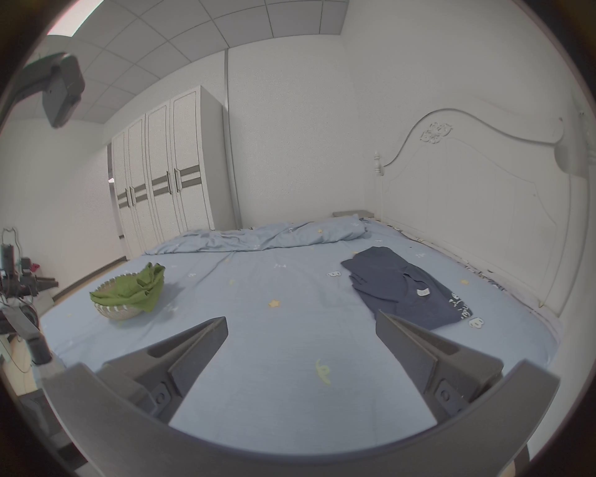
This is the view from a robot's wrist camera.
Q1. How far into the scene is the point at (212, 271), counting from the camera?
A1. ~2.2 ft

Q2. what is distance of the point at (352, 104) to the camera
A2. ~4.9 ft

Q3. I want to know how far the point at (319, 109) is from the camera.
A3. ~5.0 ft

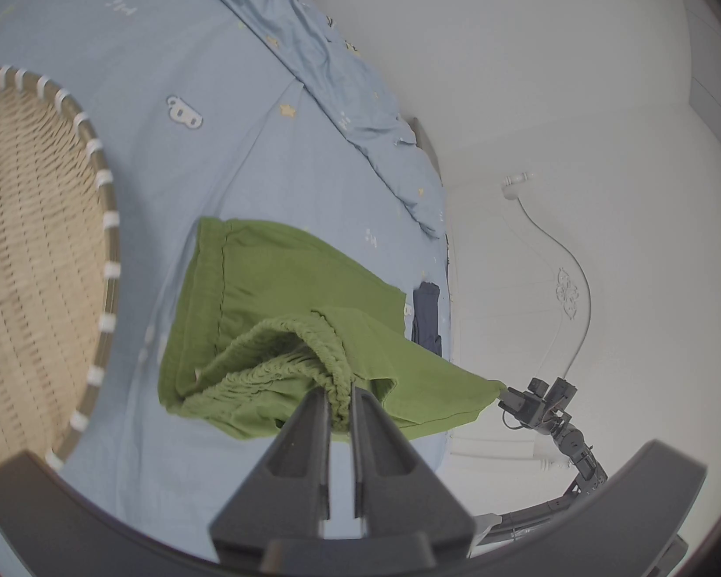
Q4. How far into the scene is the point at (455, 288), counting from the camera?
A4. ~3.7 ft

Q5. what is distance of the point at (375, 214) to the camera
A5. ~1.8 ft

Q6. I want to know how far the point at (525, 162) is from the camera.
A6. ~3.6 ft

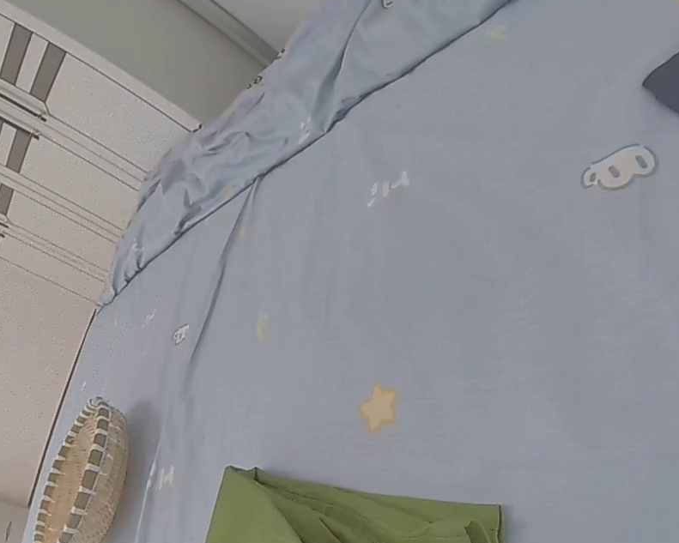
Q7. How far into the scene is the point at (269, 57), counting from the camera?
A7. ~5.7 ft

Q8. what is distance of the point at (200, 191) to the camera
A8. ~3.0 ft

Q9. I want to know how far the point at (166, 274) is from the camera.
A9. ~3.0 ft

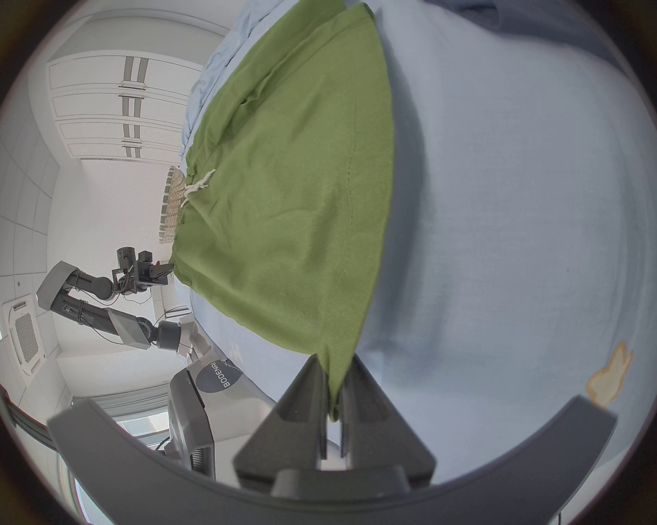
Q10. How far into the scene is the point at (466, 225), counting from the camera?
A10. ~0.2 ft

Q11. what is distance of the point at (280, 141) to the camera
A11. ~0.4 ft

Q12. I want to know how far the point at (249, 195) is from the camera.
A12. ~0.5 ft

